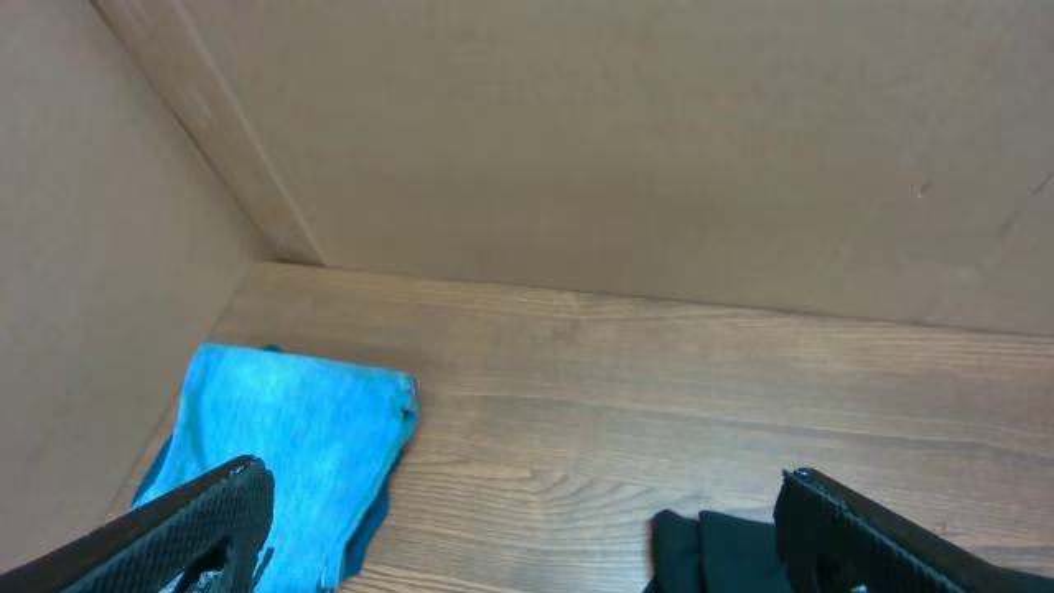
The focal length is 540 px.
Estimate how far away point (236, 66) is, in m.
0.527
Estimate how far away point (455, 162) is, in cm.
58.7
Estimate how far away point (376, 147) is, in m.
0.586
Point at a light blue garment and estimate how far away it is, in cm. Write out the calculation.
Position in the image: (317, 414)
Opposite edges: (179, 420), (373, 499)
Span in pixels = sqrt((373 - 179)**2 + (499 - 420)**2) = 209 px
Real span ~ 21.6 cm
Depth = focal length * real span / span in pixels = 540 * 21.6 / 209 = 55.8 cm
